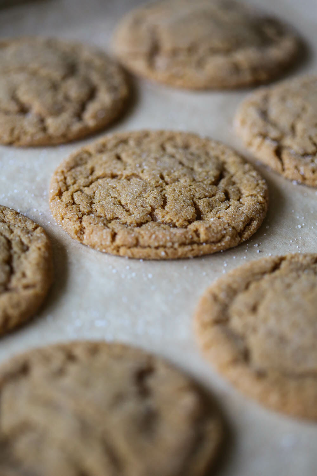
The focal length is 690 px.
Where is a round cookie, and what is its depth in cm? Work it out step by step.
Position in the image: (158, 195)
Edge pixels: (50, 191), (266, 199)
Apparent size = √((266 - 50)² + (199 - 191)²) = 216 px
Physical size ≈ 7.5 cm
Depth = focal length × physical size / apparent size = 690 × 7.5 / 216 = 24.0 cm
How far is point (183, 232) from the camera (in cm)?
22.4
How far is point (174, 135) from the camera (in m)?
0.263
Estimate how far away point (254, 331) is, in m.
0.200
